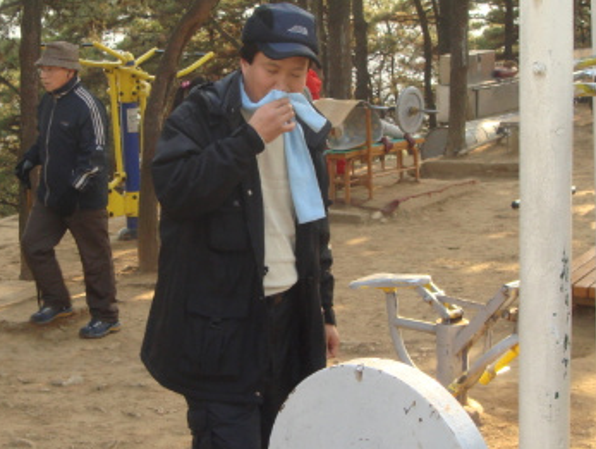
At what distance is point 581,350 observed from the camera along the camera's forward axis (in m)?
6.47

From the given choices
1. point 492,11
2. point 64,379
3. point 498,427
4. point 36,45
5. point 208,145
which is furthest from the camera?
point 492,11

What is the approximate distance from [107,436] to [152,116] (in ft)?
13.9

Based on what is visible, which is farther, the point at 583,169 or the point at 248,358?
the point at 583,169

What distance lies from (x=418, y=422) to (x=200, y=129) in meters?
1.15

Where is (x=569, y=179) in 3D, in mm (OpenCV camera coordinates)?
(669, -110, 2657)

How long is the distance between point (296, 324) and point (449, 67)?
51.7 feet

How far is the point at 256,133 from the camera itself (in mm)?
2922

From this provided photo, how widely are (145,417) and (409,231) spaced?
5.99 m

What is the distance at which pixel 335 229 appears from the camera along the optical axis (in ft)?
37.3

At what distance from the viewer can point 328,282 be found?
3549 millimetres

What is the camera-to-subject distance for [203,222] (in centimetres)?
310

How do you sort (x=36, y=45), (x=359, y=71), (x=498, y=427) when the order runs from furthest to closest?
(x=359, y=71), (x=36, y=45), (x=498, y=427)

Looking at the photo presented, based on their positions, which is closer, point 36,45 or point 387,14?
point 36,45

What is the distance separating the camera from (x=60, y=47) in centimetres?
672

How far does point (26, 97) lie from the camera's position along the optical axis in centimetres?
848

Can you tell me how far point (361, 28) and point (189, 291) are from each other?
83.5 ft

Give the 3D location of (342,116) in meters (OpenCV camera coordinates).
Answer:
(0.49, -1.18, 11.68)

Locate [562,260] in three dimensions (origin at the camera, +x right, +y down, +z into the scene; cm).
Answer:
(65, 9, 263)

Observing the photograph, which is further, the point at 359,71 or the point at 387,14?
the point at 387,14

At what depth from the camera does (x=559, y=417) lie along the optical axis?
265cm

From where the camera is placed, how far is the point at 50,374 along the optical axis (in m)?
6.31

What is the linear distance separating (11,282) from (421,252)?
3.71 m
